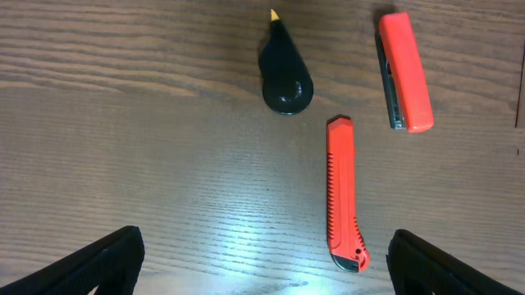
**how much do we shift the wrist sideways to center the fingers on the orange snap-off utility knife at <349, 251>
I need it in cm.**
right by 8.1 centimeters

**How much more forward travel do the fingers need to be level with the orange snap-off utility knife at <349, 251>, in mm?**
113 millimeters

